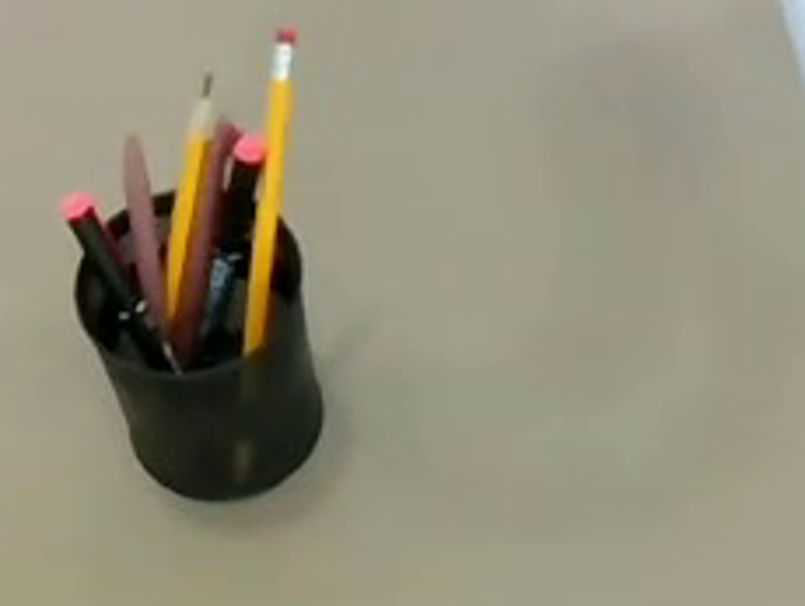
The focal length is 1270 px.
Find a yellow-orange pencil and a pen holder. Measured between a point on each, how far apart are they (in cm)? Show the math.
Yellow-orange pencil: pixel (281, 75), depth ≈ 42.9 cm
Pen holder: pixel (222, 429), depth ≈ 46.4 cm
Difference in the image plane ≈ 12.5 cm
Depth difference = 46.4 - 42.9 = 3.5 cm
Distance = √(difference in the image plane² + depth difference²) = √(12.5² + 3.5²) = 13.0 cm
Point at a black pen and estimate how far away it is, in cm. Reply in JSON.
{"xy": [82, 215], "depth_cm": 43.9}
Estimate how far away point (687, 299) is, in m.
0.555
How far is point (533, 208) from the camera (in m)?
0.582
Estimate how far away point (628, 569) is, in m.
0.491
